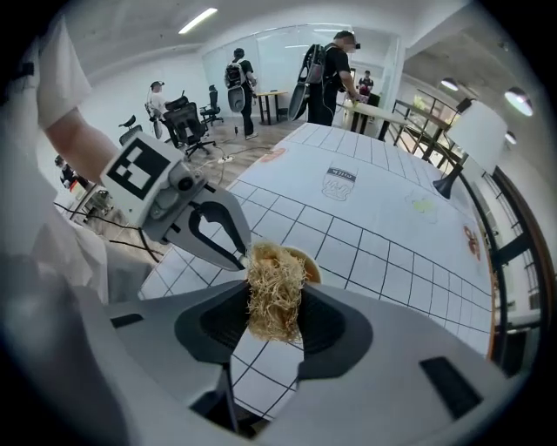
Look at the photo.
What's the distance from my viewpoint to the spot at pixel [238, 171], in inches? 72.3 inches
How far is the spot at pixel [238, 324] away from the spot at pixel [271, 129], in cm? 345.5 centimetres
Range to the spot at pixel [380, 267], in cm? 21.0 centimetres
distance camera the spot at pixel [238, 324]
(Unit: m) 0.076 metres
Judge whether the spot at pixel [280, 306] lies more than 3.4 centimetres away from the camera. Yes
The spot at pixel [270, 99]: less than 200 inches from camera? Yes
